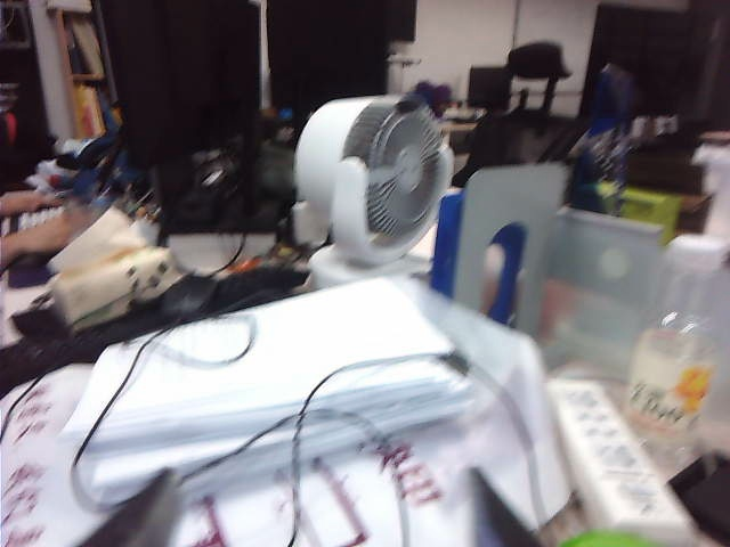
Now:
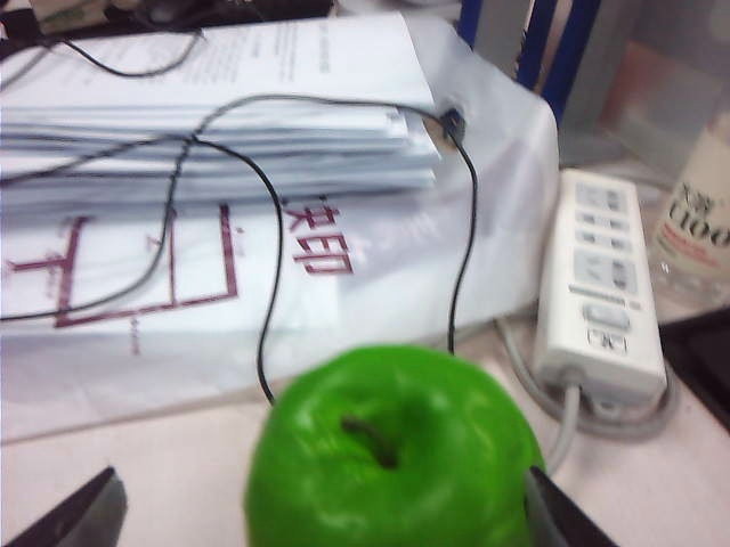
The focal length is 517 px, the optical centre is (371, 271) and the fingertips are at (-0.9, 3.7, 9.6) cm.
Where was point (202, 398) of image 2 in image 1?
out of view
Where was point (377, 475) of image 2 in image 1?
out of view
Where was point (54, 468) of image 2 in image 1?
out of view
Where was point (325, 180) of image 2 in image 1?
[394, 422]
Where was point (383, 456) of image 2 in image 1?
out of view
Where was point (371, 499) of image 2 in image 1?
out of view
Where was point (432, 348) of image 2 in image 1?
out of view
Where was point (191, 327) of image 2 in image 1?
out of view
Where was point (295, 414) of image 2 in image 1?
out of view
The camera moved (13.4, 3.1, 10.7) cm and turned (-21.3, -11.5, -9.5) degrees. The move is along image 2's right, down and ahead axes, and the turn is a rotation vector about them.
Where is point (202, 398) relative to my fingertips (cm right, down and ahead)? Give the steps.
In image 1: out of view, so can't triangulate
Estimated depth ≈ 26.8 cm
Right of the camera = (x - centre x) * depth / focal length = (202 - 371) * 26.8 / 517 = -8.8 cm
Down from the camera = (y - centre y) * depth / focal length = (398 - 271) * 26.8 / 517 = 6.6 cm
Offset = (right, down, depth) - fingertips = (-8.8, 6.6, 26.8) - (-0.9, 3.7, 9.6) = (-7.9, 2.9, 17.2) cm
Between the fingers? no
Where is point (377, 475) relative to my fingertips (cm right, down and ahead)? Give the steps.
In image 1: out of view, so can't triangulate
Estimated depth ≈ 12.1 cm
Right of the camera = (x - centre x) * depth / focal length = (377 - 371) * 12.1 / 517 = 0.1 cm
Down from the camera = (y - centre y) * depth / focal length = (475 - 271) * 12.1 / 517 = 4.8 cm
Offset = (right, down, depth) - fingertips = (0.1, 4.8, 12.1) - (-0.9, 3.7, 9.6) = (1.0, 1.1, 2.5) cm
Between the fingers? no
